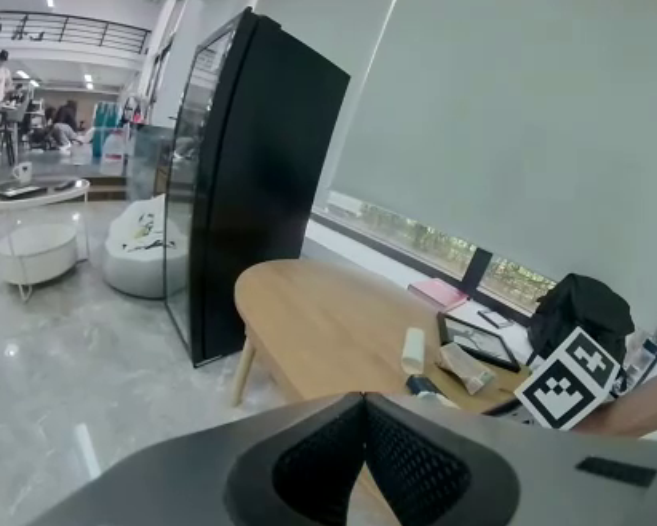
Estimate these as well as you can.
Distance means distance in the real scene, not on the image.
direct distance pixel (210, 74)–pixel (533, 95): 112.4 cm
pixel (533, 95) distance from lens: 65.7 cm
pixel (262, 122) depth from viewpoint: 59.0 cm
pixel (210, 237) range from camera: 63.6 cm
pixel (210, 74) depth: 52.0 cm
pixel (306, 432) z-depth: 7.0 cm
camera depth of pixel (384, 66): 100.9 cm
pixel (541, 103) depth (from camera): 64.4 cm
